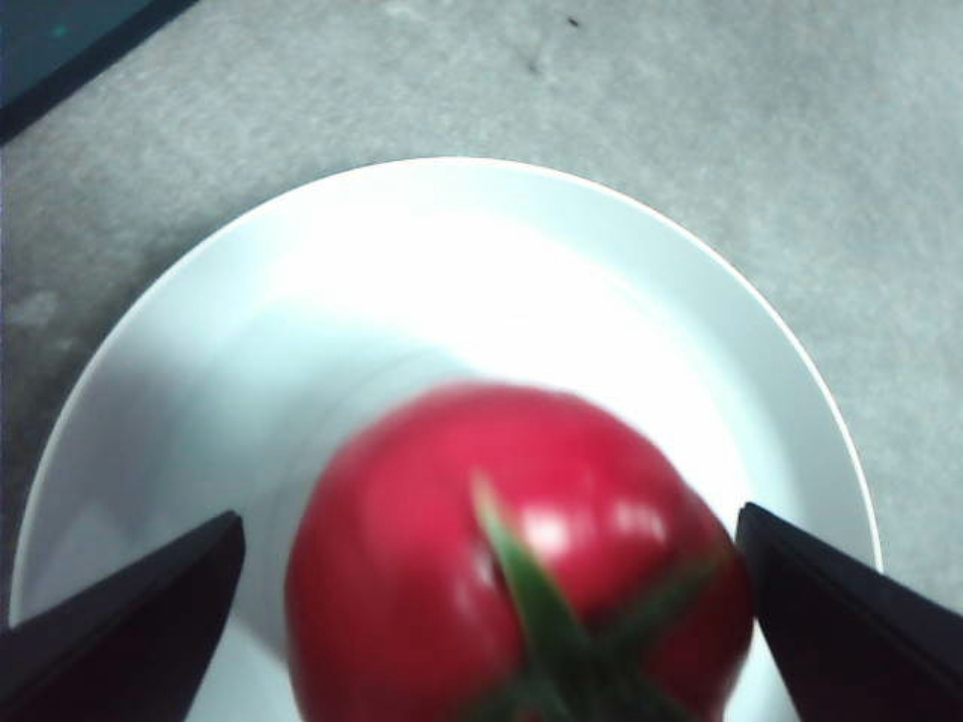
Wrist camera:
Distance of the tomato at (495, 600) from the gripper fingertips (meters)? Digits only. 0.033
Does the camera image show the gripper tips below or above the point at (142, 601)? above
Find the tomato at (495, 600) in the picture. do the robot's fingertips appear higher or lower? higher
